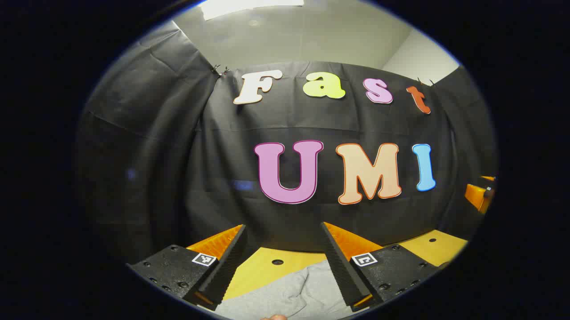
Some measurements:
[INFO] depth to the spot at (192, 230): 0.634 meters
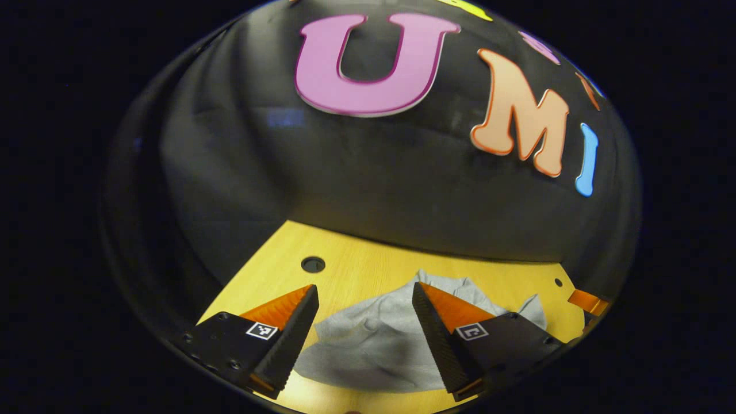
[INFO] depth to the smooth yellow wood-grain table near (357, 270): 0.393 meters
